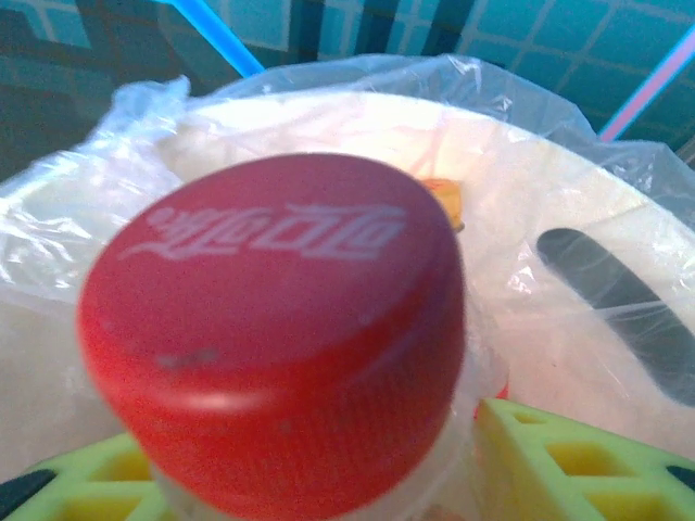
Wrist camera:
How far do you reckon point (290, 74) is from the bin located at (521, 163)?
approximately 9.9cm
How far off is the bin located at (521, 163) from whoever took this picture?
approximately 17.5cm
Is point (251, 103) less than 10cm away from where the picture was taken? (Y/N)
N
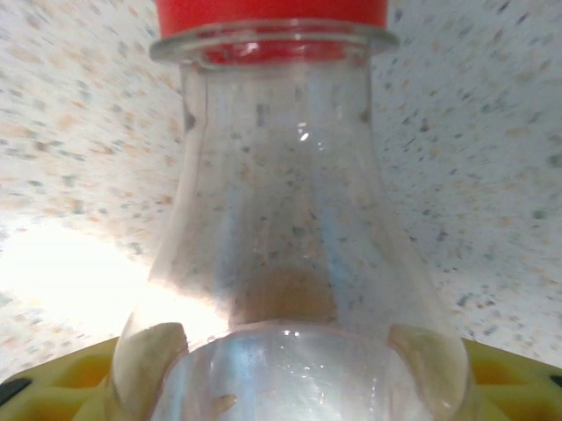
How far do you reckon point (399, 35) is from point (414, 80)?
approximately 1.3cm
How far off is point (493, 253) from whoever took this picture?
approximately 11.3cm
Is point (284, 59) less than 7cm away from where the picture was taken? (Y/N)
N
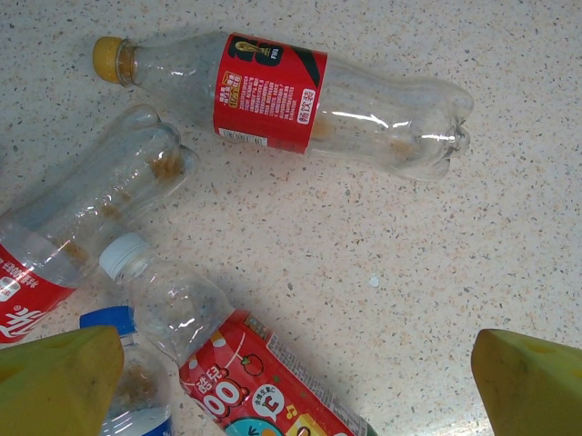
How far do you reckon the white-capped bottle located at (209, 335) is from the sandy table located at (436, 236)?
approximately 18.6cm
How far off is the white-capped bottle located at (209, 335) from whoever took this picture?
approximately 19.9cm
Is point (96, 215) less than 50cm away from where the picture was taken? (Y/N)
Y
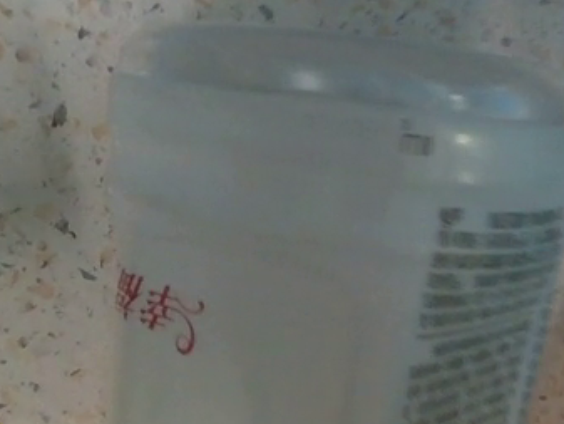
How far do you reckon point (517, 34) is from point (66, 201)?
approximately 10.1cm
How far off is point (66, 201) from whoever took this picture?
approximately 12.5cm
Is point (34, 185) less than 25cm away from where the picture was taken? (Y/N)
Y
